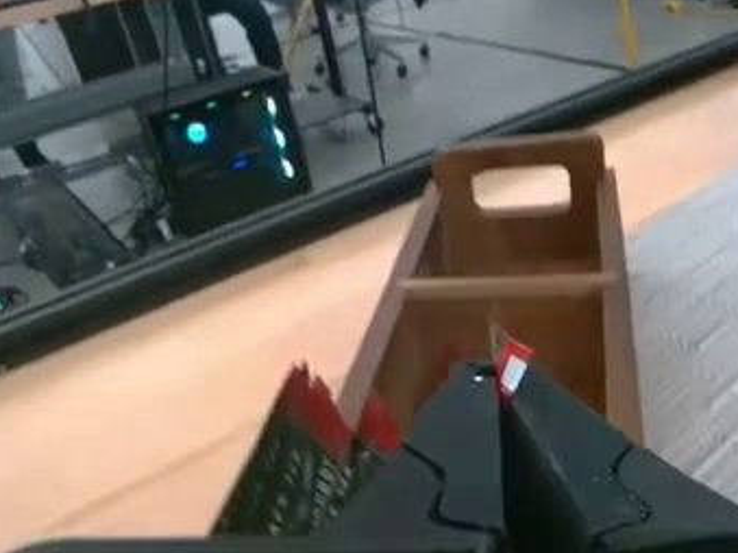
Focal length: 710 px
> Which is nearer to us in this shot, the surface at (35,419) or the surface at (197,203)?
surface at (35,419)
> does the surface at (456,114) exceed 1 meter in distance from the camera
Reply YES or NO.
YES
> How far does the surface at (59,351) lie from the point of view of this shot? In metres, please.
0.34
